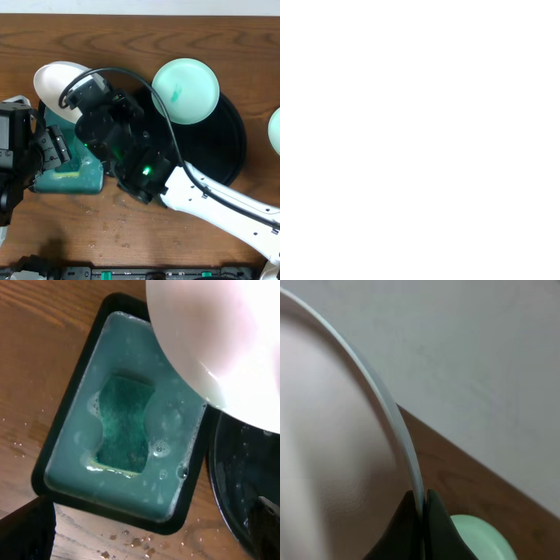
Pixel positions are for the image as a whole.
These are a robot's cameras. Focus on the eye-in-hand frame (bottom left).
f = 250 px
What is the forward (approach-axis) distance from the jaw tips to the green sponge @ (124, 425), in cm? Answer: Approx. 22.5 centimetres.
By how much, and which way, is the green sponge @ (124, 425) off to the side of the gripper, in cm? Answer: It comes to 3.8 centimetres left.
